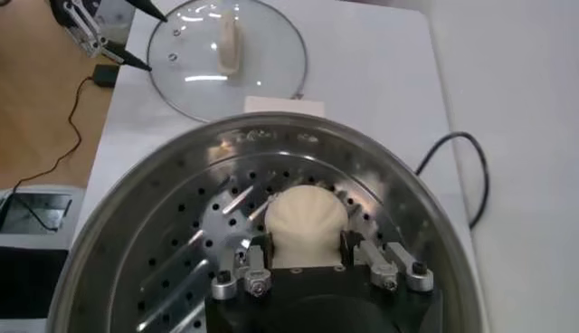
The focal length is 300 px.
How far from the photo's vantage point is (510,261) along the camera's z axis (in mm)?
425

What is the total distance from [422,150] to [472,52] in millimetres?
196

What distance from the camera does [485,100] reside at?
491mm

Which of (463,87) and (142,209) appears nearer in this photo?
(142,209)

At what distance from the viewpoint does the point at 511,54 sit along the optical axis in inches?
17.47

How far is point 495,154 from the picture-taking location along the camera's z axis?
465 millimetres

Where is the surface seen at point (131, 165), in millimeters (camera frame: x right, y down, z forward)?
(-242, -11, 446)

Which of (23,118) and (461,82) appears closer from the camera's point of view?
(461,82)

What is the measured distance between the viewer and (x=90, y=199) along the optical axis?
423 millimetres

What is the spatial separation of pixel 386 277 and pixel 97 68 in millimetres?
1618

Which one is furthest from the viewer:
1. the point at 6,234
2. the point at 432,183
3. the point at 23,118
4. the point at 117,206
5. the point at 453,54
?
the point at 23,118

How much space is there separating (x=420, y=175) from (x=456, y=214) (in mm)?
87

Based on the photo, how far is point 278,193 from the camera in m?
0.305

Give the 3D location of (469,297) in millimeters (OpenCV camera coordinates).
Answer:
(136, 96, 228)

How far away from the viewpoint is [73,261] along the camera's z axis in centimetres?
20.2

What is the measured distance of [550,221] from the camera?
37.1cm

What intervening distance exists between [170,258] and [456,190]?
46.4cm

